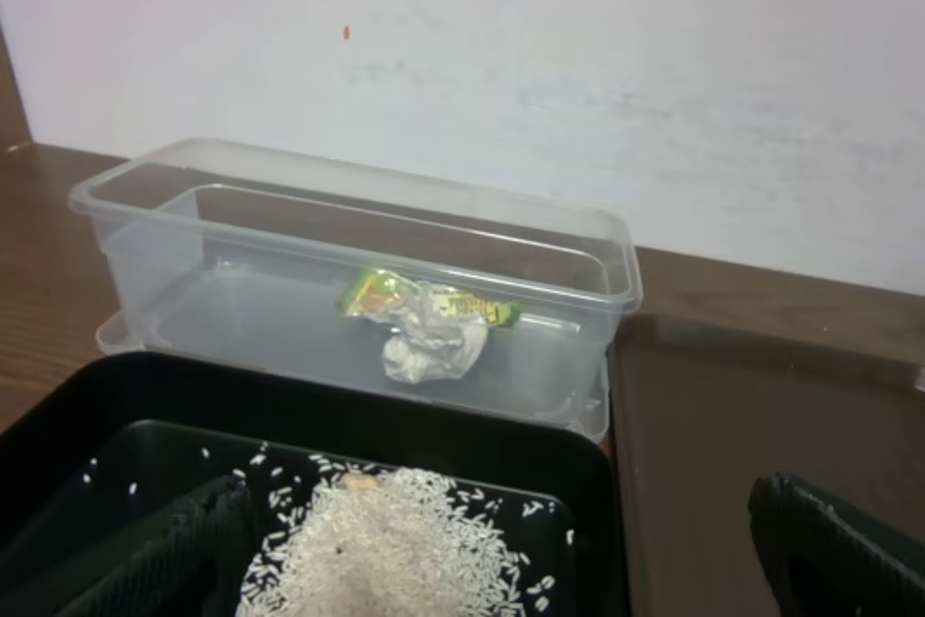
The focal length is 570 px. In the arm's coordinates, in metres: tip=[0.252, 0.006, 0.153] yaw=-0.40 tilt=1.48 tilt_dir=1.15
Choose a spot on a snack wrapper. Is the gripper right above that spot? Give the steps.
Snack wrapper: pixel (440, 300)
Where the gripper would land: below the picture
Offset right in the picture ~ -0.018 m
Offset up in the picture ~ 0.199 m
Picture right, in the arm's axes = (cos(yaw), sin(yaw)) = (cos(-0.40), sin(-0.40)) = (0.921, -0.389)
Picture up, in the arm's axes = (-sin(yaw), cos(yaw)) = (0.389, 0.921)
Move = offset right * picture right + offset up * picture up = -0.018 * (0.921, -0.389) + 0.199 * (0.389, 0.921) = (0.061, 0.190) m
Goal = tip + move = (0.252, 0.006) + (0.061, 0.190) = (0.313, 0.196) m
Length of the move = sqrt(0.061**2 + 0.190**2) = 0.200 m
Lined up (within 0.02 m)? 0.200 >= 0.02, so no
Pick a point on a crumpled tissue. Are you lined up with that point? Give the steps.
Crumpled tissue: pixel (426, 354)
Where the gripper would land: below the picture
Offset right in the picture ~ -0.022 m
Offset up in the picture ~ 0.208 m
Picture right, in the arm's axes = (cos(yaw), sin(yaw)) = (cos(-0.40), sin(-0.40)) = (0.921, -0.389)
Picture up, in the arm's axes = (-sin(yaw), cos(yaw)) = (0.389, 0.921)
Move = offset right * picture right + offset up * picture up = -0.022 * (0.921, -0.389) + 0.208 * (0.389, 0.921) = (0.061, 0.200) m
Goal = tip + move = (0.252, 0.006) + (0.061, 0.200) = (0.313, 0.206) m
Length of the move = sqrt(0.061**2 + 0.200**2) = 0.209 m
Lined up (within 0.02 m)? 0.209 >= 0.02, so no
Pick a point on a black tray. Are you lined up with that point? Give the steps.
Black tray: pixel (45, 446)
Where the gripper would land: below the picture
Offset right in the picture ~ -0.188 m
Offset up in the picture ~ 0.124 m
Picture right, in the arm's axes = (cos(yaw), sin(yaw)) = (cos(-0.40), sin(-0.40)) = (0.921, -0.389)
Picture up, in the arm's axes = (-sin(yaw), cos(yaw)) = (0.389, 0.921)
Move = offset right * picture right + offset up * picture up = -0.188 * (0.921, -0.389) + 0.124 * (0.389, 0.921) = (-0.125, 0.187) m
Goal = tip + move = (0.252, 0.006) + (-0.125, 0.187) = (0.127, 0.193) m
Length of the move = sqrt((-0.125)**2 + 0.187**2) = 0.225 m
Lined up (within 0.02 m)? 0.225 >= 0.02, so no
